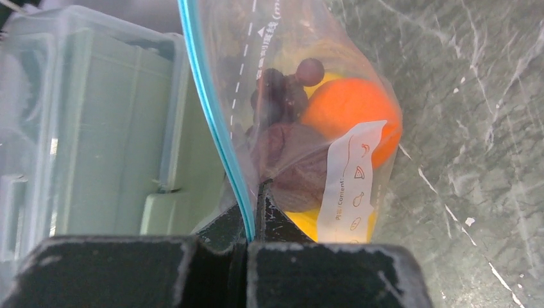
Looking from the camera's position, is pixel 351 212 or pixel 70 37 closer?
pixel 351 212

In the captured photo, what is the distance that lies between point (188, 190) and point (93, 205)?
98 mm

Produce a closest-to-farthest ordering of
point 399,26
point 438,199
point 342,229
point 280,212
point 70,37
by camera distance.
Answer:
point 280,212 < point 342,229 < point 70,37 < point 438,199 < point 399,26

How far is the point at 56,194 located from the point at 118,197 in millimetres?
51

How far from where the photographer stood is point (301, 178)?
0.160 m

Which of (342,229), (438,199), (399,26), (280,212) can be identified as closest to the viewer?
(280,212)

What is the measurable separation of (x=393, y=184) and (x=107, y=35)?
0.304 m

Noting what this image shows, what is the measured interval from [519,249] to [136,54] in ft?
1.252

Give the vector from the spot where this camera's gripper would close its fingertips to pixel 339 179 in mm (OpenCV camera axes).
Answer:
(47, -3, 17)

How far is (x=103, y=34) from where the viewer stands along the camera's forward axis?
9.23 inches

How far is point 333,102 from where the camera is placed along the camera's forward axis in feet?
0.582

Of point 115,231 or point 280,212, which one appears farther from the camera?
point 115,231

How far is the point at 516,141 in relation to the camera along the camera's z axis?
235 millimetres

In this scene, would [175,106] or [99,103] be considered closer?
[99,103]

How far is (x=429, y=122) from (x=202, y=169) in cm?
25.7

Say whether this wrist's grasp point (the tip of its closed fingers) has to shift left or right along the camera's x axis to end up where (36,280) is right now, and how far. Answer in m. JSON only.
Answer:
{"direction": "left", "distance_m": 0.021}

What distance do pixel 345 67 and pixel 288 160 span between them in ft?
0.272

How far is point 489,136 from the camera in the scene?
9.64 inches

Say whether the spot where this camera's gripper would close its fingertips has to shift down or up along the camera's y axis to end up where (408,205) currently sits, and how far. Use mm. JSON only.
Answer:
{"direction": "down", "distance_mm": 33}

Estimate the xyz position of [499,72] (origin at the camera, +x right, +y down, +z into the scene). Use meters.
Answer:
(0.202, -0.074, 0.243)

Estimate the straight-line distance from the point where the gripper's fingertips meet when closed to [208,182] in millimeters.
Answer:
222

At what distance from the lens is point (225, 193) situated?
402mm

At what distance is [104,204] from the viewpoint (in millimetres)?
261

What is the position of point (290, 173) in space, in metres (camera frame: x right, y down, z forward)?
(0.011, 0.010, 0.157)

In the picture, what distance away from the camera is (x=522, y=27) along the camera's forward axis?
23.6 cm

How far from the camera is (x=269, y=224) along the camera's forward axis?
8.9 cm

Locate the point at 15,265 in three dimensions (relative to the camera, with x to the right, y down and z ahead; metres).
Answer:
(-0.246, 0.106, 0.265)
